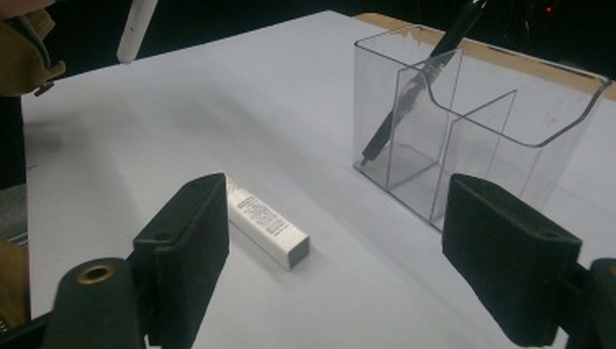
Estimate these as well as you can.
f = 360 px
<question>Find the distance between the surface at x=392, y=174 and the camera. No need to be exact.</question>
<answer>about 25 centimeters</answer>
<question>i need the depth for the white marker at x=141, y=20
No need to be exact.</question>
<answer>about 22 centimeters</answer>
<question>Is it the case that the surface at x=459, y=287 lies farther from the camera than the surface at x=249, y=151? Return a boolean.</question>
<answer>false</answer>
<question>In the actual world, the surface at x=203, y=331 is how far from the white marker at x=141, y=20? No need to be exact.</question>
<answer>about 19 centimeters</answer>
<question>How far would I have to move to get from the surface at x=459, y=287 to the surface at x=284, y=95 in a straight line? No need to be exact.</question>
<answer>about 28 centimeters</answer>
